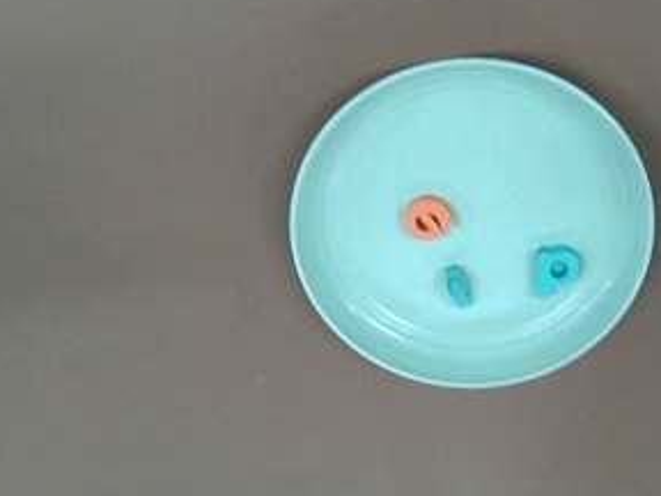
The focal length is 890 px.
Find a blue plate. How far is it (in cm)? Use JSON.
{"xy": [483, 304], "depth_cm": 52.9}
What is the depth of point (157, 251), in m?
0.53
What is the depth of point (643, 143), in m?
0.48
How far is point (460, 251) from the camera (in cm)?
51.4
